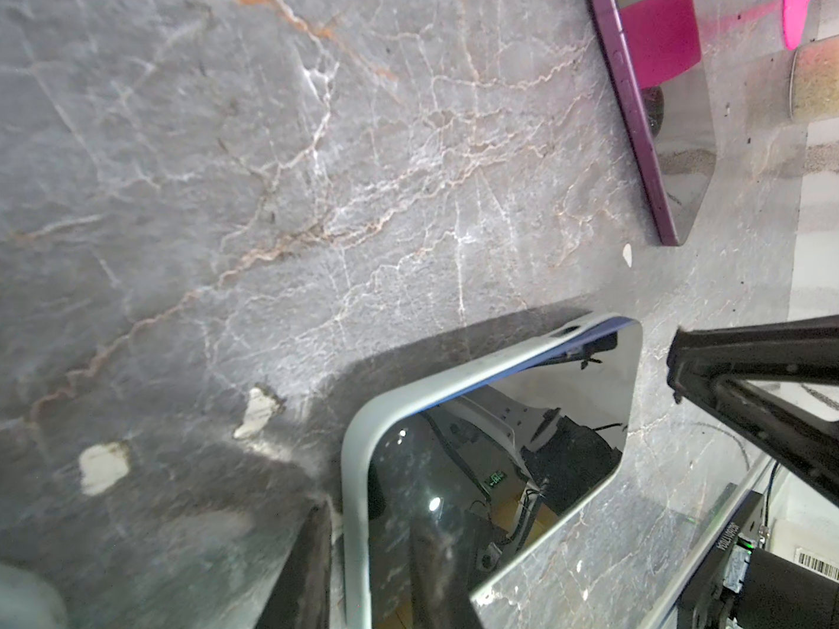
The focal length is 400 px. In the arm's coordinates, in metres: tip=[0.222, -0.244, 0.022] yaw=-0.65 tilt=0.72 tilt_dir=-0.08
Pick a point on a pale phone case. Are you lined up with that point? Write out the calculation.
Pale phone case: pixel (353, 470)
Spot straight below the gripper: (362, 522)
Gap right in the image ≈ -0.001 m
Gap up in the image ≈ 0.012 m
Image right, in the arm's axes = (cos(yaw), sin(yaw)) = (cos(-0.65), sin(-0.65)) = (0.796, -0.605)
Image up, in the arm's axes = (-sin(yaw), cos(yaw)) = (0.605, 0.796)
Move = gap right × image right + gap up × image up = -0.001 × (0.796, -0.605) + 0.012 × (0.605, 0.796) = (0.006, 0.010) m
New position = tip + move = (0.222, -0.244) + (0.006, 0.010) = (0.228, -0.234) m
Length of the move = √(0.006² + 0.010²) = 0.012 m
Lined up (within 0.02 m)? 0.012 < 0.02, so yes
